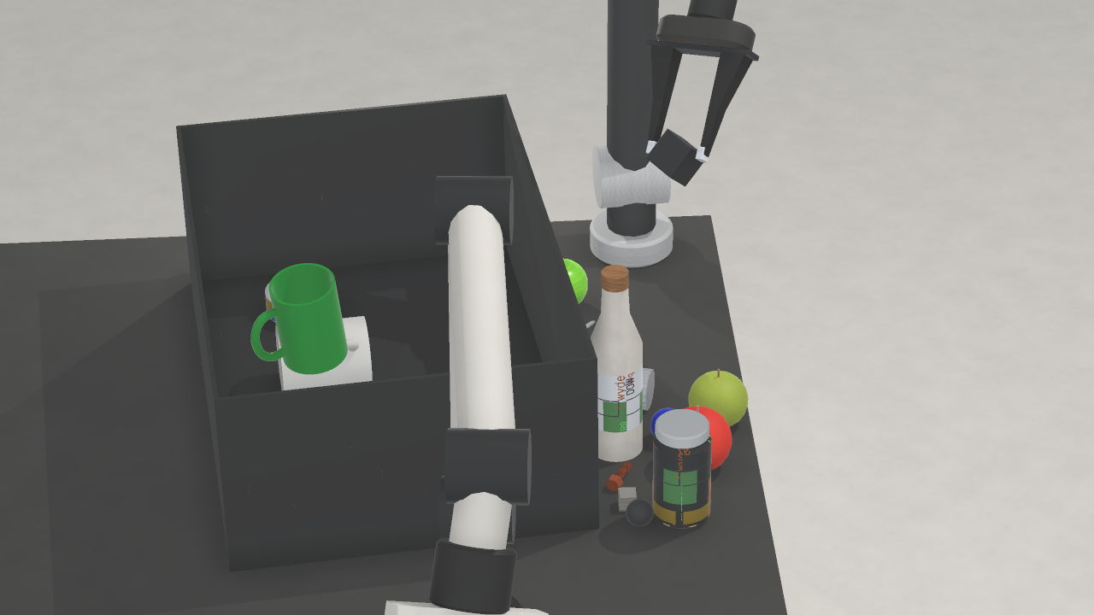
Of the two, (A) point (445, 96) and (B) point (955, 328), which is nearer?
(B) point (955, 328)

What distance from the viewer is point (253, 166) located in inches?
140.01

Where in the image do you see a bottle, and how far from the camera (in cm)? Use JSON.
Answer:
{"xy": [618, 371], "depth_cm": 322.6}

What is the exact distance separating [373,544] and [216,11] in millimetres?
2793

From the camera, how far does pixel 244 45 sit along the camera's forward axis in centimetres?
564.2

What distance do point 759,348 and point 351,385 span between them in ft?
5.769

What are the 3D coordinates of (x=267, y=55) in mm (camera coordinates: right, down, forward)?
(-534, -480, 5604)

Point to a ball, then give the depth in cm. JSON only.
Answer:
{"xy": [639, 512], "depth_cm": 316.8}

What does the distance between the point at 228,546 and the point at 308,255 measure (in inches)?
24.13

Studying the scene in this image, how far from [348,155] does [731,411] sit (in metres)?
0.601

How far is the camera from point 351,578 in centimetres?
311.7

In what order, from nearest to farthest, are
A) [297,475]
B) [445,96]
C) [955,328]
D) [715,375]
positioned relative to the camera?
[297,475], [715,375], [955,328], [445,96]

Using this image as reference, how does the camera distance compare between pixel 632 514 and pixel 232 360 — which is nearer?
pixel 632 514

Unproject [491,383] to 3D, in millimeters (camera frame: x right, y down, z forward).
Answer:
(-50, 68, 2642)

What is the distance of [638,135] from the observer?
3.559 metres

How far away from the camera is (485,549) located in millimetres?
2573

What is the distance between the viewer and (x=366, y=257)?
11.978 ft

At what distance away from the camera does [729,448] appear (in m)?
3.252

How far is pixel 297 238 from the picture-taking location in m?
3.620
